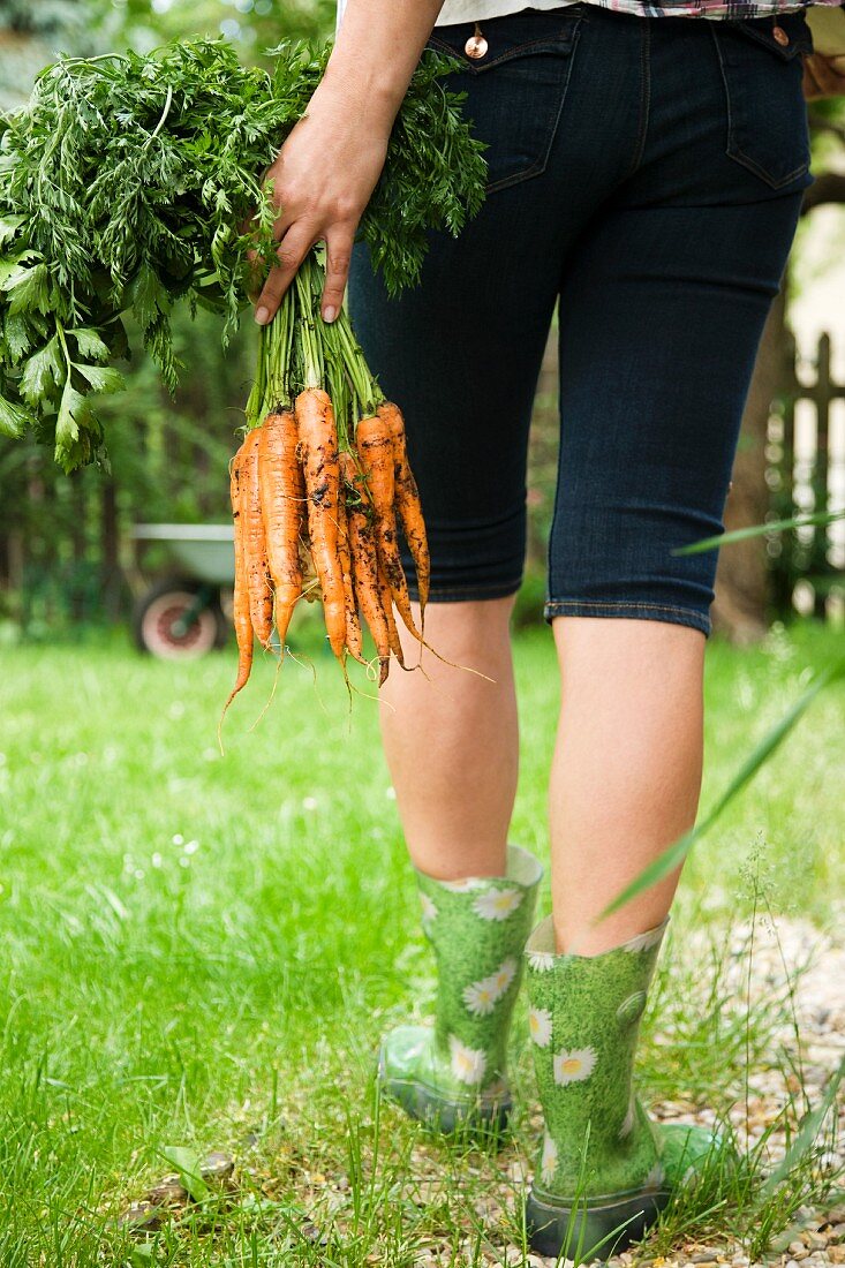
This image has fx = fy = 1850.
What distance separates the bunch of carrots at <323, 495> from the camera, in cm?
114.3 centimeters

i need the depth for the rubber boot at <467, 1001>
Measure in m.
1.365 meters

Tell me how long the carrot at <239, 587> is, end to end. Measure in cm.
18.2 centimeters

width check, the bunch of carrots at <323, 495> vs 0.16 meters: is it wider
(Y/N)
N

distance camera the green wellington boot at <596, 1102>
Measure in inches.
48.4 inches

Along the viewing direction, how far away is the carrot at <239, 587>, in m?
1.203 meters

